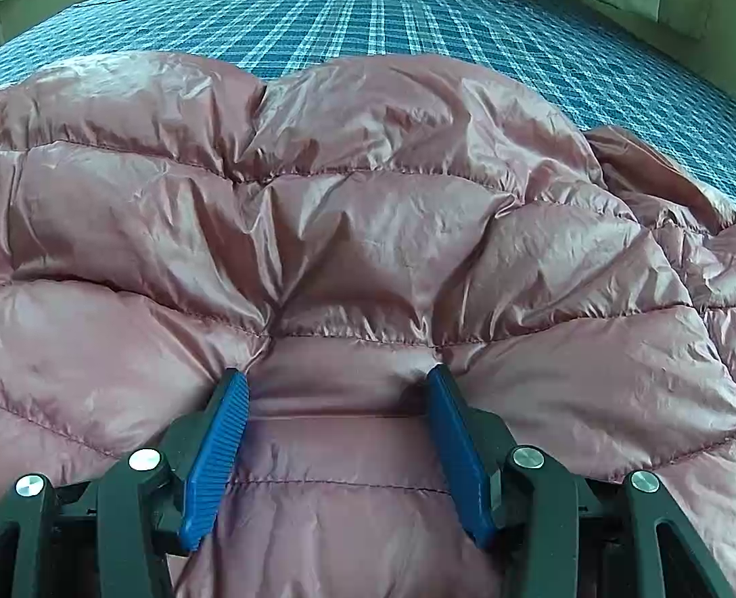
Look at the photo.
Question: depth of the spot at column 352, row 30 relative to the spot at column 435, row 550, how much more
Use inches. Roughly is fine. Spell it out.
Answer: eleven inches

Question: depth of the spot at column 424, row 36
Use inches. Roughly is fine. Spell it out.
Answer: fifteen inches

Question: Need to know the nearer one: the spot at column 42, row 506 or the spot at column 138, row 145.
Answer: the spot at column 42, row 506

